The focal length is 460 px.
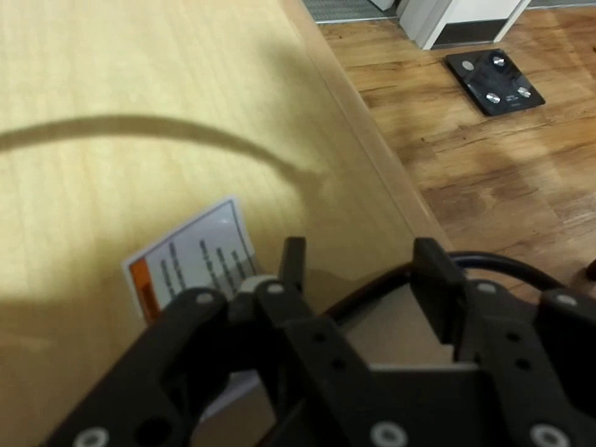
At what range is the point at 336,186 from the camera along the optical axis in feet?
0.672

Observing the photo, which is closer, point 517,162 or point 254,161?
point 254,161

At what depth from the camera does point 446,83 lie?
1.534 metres

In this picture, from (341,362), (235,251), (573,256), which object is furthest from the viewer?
(573,256)

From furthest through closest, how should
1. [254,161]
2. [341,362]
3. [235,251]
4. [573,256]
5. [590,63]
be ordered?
1. [590,63]
2. [573,256]
3. [254,161]
4. [235,251]
5. [341,362]

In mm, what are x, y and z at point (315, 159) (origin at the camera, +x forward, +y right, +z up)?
(209, 8, 30)

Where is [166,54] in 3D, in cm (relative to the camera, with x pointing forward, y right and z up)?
(21.7, -6.4, 8.1)

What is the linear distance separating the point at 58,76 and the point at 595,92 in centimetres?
200.4

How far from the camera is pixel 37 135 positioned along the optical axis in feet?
0.580

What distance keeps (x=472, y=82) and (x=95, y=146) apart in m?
1.575

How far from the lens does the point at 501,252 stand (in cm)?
124.7

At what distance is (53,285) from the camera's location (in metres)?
0.151

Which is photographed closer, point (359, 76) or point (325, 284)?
point (325, 284)

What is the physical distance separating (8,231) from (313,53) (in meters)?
0.171

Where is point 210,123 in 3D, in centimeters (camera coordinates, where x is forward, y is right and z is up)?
(20.4, -3.9, 4.5)

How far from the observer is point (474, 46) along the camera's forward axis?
168.1 centimetres

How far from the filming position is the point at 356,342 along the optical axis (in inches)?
6.70

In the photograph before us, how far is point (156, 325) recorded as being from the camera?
10.7 cm

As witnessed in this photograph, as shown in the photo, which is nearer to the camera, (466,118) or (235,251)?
(235,251)

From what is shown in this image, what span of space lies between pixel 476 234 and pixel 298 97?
1138 mm

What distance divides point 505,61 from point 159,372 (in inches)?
72.56

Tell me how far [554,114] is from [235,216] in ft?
5.668

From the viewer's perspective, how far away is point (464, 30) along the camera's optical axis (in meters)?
1.606
